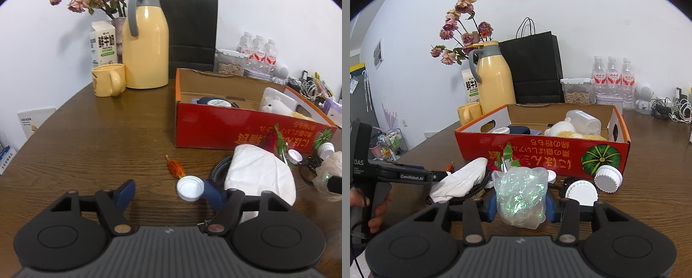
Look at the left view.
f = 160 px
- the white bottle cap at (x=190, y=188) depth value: 16.3 cm
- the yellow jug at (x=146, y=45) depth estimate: 36.1 cm
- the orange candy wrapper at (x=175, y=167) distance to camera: 18.4 cm
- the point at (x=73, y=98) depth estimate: 40.4 cm
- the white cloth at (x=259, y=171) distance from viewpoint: 14.9 cm
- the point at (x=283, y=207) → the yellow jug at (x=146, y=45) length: 43.3 cm
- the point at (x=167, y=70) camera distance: 45.1 cm
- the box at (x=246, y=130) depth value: 20.0 cm
